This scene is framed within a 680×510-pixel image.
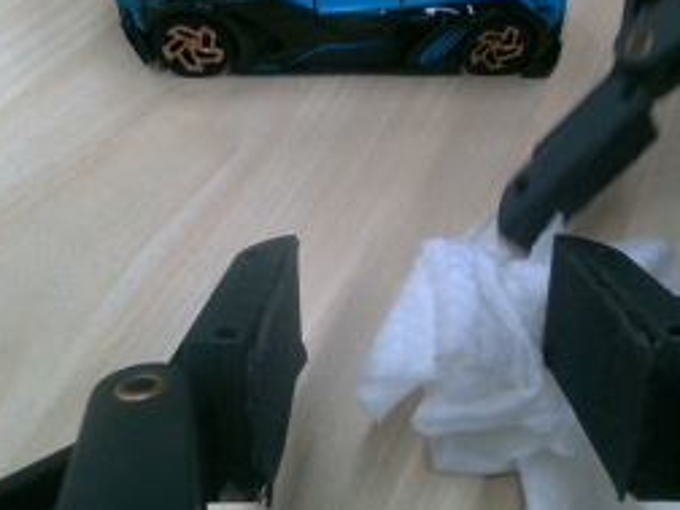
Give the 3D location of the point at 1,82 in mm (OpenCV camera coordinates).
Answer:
(-94, -48, 166)

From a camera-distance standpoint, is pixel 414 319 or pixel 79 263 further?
pixel 79 263

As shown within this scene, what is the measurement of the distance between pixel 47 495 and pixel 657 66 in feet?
0.42

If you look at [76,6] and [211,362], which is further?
[76,6]

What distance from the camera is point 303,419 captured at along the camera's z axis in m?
0.12

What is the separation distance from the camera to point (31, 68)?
0.17m

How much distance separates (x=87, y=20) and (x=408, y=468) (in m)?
0.16

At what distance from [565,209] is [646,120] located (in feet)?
0.08

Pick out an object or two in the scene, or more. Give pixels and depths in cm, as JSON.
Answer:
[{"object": "wipe", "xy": [470, 368], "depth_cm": 8.9}]

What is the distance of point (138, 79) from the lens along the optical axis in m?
0.17

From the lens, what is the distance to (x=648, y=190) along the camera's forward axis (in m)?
0.17

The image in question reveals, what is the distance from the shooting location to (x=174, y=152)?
158mm

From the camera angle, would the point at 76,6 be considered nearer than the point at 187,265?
No

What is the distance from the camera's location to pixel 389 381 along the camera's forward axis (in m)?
0.10

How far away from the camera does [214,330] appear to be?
0.07 m

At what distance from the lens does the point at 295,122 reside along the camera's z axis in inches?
6.62

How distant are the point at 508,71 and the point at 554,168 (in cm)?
7.4

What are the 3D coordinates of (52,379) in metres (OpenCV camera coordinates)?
(-0.060, 0.026, 0.125)
